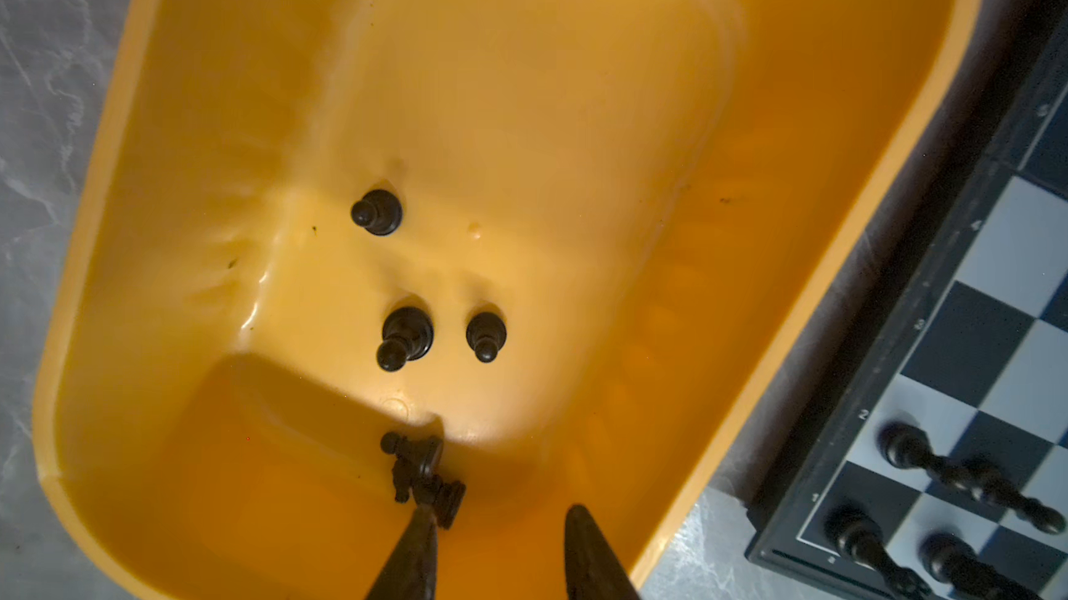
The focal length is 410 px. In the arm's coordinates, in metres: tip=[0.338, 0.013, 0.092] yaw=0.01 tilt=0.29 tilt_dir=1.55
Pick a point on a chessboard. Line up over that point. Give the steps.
Chessboard: at (930, 505)
Where the gripper would land: (496, 390)
Offset right in the picture ≈ 0.171 m
Offset up in the picture ≈ -0.038 m
Picture right, in the arm's axes = (cos(yaw), sin(yaw)) = (cos(0.01), sin(0.01)) = (1.000, 0.010)
Picture up, in the arm's axes = (-sin(yaw), cos(yaw)) = (-0.010, 1.000)
Move = offset right · picture right + offset up · picture up = 0.171 · (1.000, 0.010) + (-0.038) · (-0.010, 1.000) = (0.171, -0.036) m
Target = tip + move = (0.338, 0.013) + (0.171, -0.036) = (0.509, -0.023) m
Distance to move = √(0.171² + (-0.036)²) = 0.175 m
Lined up before moving (within 0.02 m)? 0.175 ≥ 0.02, so no
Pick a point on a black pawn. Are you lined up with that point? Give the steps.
Black pawn: at (375, 212)
Where the gripper would land: (496, 390)
Offset right in the picture ≈ -0.040 m
Offset up in the picture ≈ 0.067 m
Picture right, in the arm's axes = (cos(yaw), sin(yaw)) = (cos(0.01), sin(0.01)) = (1.000, 0.010)
Picture up, in the arm's axes = (-sin(yaw), cos(yaw)) = (-0.010, 1.000)
Move = offset right · picture right + offset up · picture up = -0.040 · (1.000, 0.010) + 0.067 · (-0.010, 1.000) = (-0.041, 0.067) m
Target = tip + move = (0.338, 0.013) + (-0.041, 0.067) = (0.297, 0.080) m
Distance to move = √((-0.041)² + 0.067²) = 0.079 m
Lined up (within 0.02 m)? 0.079 ≥ 0.02, so no
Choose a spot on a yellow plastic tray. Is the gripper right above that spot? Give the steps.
Yellow plastic tray: at (638, 114)
Where the gripper would land: (496, 390)
Offset right in the picture ≈ 0.052 m
Offset up in the picture ≈ 0.100 m
Picture right, in the arm's axes = (cos(yaw), sin(yaw)) = (cos(0.01), sin(0.01)) = (1.000, 0.010)
Picture up, in the arm's axes = (-sin(yaw), cos(yaw)) = (-0.010, 1.000)
Move = offset right · picture right + offset up · picture up = 0.052 · (1.000, 0.010) + 0.100 · (-0.010, 1.000) = (0.051, 0.101) m
Target = tip + move = (0.338, 0.013) + (0.051, 0.101) = (0.389, 0.114) m
Distance to move = √(0.051² + 0.101²) = 0.113 m
Lined up (within 0.02 m)? 0.113 ≥ 0.02, so no
